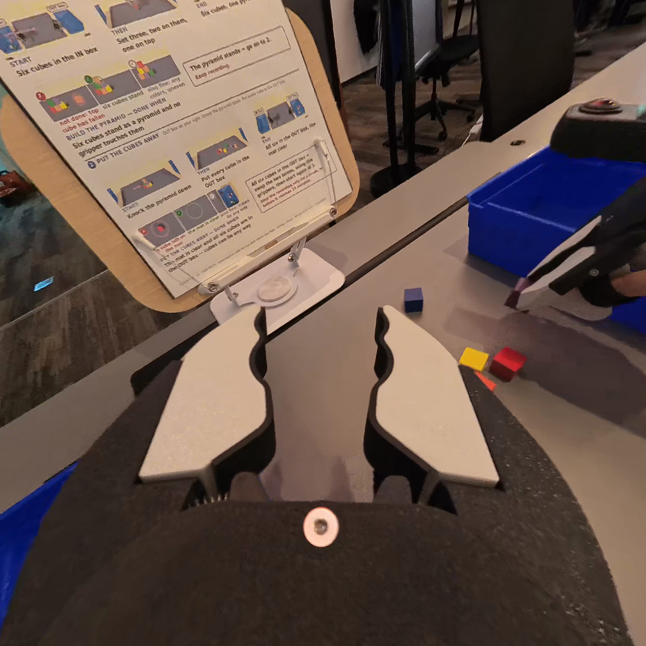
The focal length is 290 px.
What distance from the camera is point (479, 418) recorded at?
0.074 meters

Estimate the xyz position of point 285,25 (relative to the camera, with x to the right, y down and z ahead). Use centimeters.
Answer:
(-4.2, -34.0, 33.2)

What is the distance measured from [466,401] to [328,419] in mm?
294

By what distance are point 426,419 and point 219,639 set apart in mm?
56

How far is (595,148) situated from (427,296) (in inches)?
10.23

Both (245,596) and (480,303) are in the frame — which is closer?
(245,596)

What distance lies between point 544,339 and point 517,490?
0.383 meters

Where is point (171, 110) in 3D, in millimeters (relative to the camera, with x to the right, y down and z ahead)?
(-156, -220, 301)

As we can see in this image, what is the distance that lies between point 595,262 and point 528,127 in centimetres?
85.4

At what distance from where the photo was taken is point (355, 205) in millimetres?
2088

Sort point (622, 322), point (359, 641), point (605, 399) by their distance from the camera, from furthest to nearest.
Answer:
1. point (622, 322)
2. point (605, 399)
3. point (359, 641)

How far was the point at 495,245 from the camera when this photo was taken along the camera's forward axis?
1.407 ft

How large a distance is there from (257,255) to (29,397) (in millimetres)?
2002

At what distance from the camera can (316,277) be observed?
0.529 meters

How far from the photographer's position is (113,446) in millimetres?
66

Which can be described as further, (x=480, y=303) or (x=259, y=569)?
(x=480, y=303)

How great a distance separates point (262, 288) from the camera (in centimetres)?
52.8

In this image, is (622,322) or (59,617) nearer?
(59,617)

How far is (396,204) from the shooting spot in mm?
640

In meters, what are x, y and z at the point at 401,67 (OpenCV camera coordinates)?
(0.604, -1.963, 2.221)

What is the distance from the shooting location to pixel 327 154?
390 mm

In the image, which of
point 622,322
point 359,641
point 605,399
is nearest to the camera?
point 359,641

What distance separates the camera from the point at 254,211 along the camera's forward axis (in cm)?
36.3
